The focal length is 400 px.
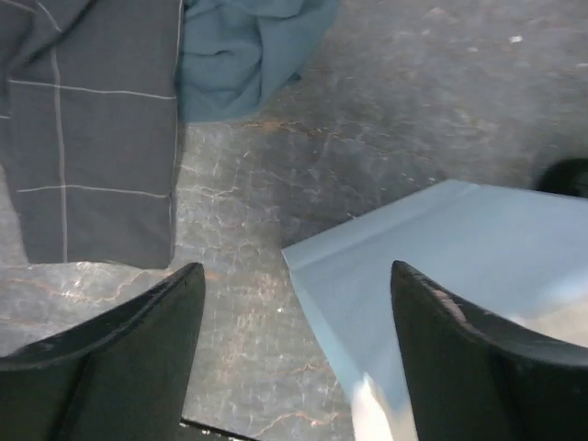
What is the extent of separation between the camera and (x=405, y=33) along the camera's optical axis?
407 mm

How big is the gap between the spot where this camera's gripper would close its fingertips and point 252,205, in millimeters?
269

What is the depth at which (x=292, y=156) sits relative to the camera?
1.346 feet

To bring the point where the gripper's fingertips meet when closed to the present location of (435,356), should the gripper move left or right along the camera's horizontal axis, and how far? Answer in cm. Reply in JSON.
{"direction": "right", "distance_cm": 3.4}

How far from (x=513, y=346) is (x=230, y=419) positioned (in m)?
0.456

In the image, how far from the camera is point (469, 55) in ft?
1.402

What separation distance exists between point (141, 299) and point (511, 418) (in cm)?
9.0

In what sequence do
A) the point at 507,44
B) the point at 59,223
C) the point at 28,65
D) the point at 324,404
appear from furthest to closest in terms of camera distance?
the point at 324,404 > the point at 507,44 > the point at 59,223 > the point at 28,65

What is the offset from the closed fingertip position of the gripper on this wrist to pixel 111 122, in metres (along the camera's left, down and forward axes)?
(0.155, -0.102, 0.189)

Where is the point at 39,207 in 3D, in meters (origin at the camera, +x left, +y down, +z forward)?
(0.222, -0.012, 0.350)

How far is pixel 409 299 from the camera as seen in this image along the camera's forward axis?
121 millimetres

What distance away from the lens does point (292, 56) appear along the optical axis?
0.352 metres

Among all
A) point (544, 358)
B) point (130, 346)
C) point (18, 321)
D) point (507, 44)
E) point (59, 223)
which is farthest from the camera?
point (507, 44)

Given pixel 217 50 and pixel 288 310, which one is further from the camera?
pixel 288 310

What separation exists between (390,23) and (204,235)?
0.943 ft

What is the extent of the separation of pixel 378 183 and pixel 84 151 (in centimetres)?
29.0

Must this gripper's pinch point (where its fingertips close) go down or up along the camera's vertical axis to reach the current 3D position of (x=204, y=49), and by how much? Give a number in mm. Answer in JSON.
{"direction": "up", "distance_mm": 165}

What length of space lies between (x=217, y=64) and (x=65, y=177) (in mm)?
165

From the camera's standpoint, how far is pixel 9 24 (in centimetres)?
30.2

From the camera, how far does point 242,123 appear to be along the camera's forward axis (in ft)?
1.288

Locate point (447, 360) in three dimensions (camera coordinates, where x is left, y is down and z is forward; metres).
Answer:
(-0.035, 0.032, 0.089)

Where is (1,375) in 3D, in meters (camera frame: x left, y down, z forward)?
(0.036, 0.019, 0.049)

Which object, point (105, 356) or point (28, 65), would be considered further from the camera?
point (28, 65)

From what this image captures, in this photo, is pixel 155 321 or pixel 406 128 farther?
pixel 406 128

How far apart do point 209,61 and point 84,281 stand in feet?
0.800

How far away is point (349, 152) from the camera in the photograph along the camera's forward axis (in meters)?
0.422

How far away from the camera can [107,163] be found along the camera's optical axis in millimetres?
353
